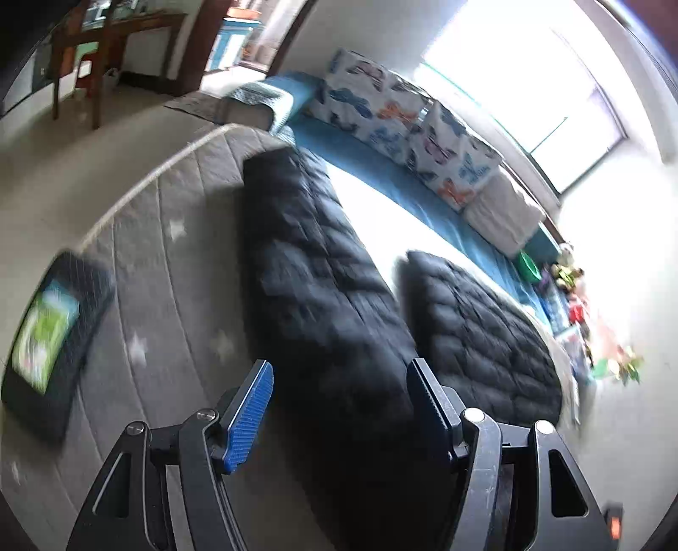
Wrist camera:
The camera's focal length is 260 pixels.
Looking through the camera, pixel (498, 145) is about 1810 mm away.
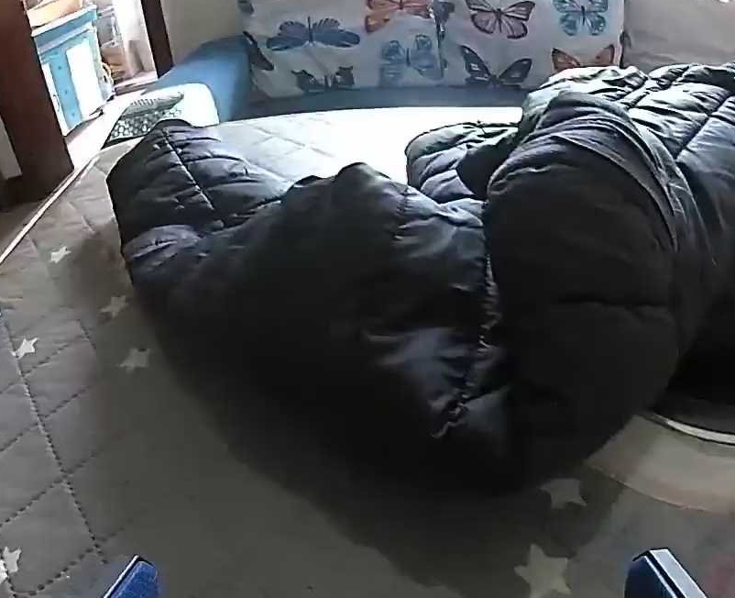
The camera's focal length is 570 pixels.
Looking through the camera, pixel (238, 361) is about 280 mm away.
